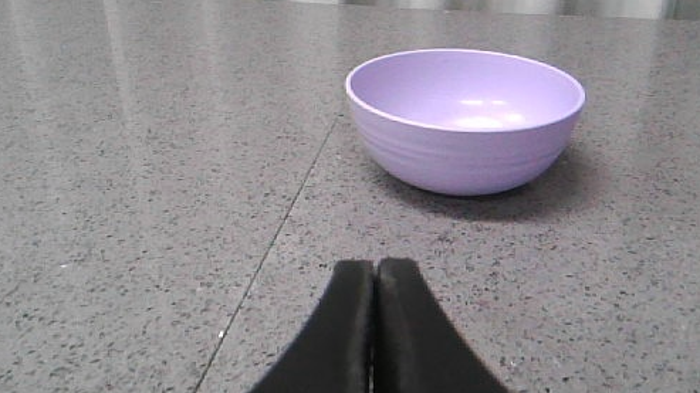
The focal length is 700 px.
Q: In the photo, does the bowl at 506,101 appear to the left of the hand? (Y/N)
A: N
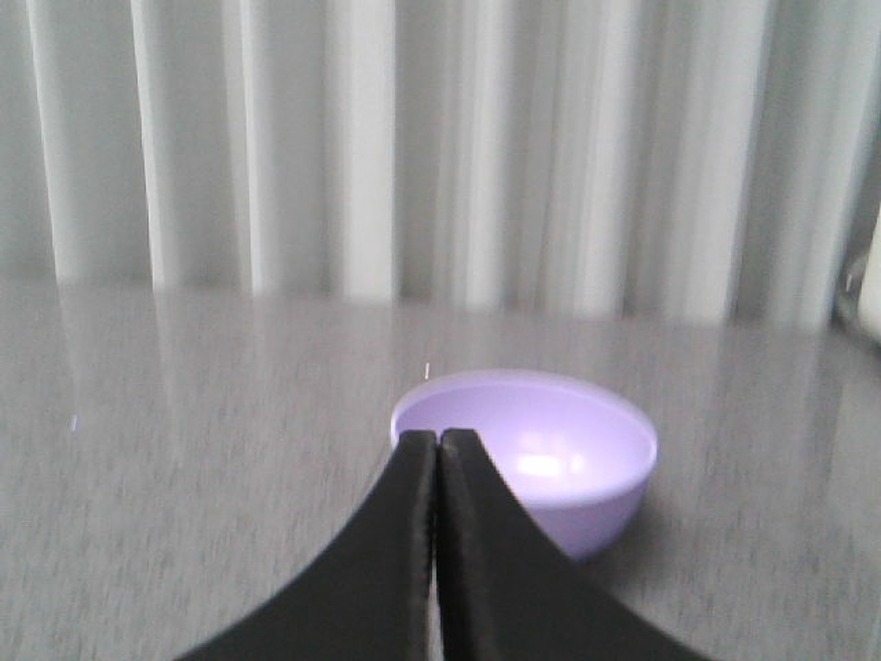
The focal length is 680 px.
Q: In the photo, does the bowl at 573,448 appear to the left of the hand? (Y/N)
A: N
